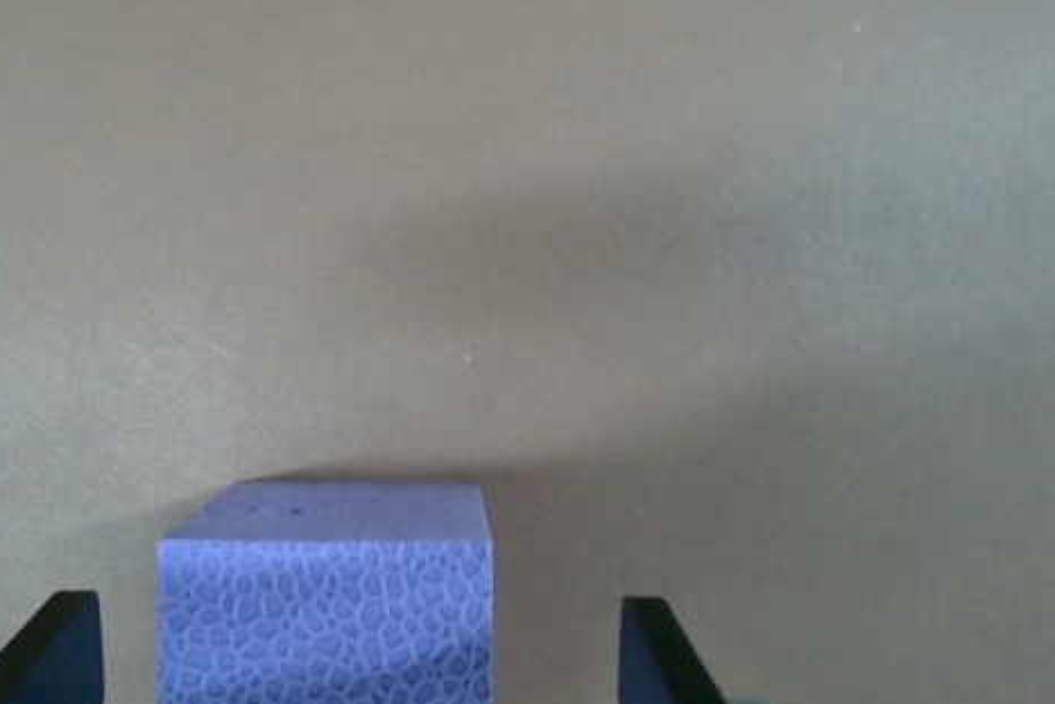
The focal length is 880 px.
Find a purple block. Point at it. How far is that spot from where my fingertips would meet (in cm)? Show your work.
Where the fingertips would meet: at (359, 644), depth: about 16.4 cm
Purple block: at (324, 607), depth: about 15.3 cm
Forward = object depth - fingertip depth = 15.3 - 16.4 = -1.1 cm
Right of the fingertips: about -0.5 cm
Down from the fingertips: about -1.1 cm
Straight-line distance = sqrt(forward^2 + right^2 + down^2) = sqrt((-1.1)^2 + (-0.5)^2 + (-1.1)^2) = 1.6 cm
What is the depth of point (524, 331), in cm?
21.3
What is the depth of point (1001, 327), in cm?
21.2
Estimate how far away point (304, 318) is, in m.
0.214
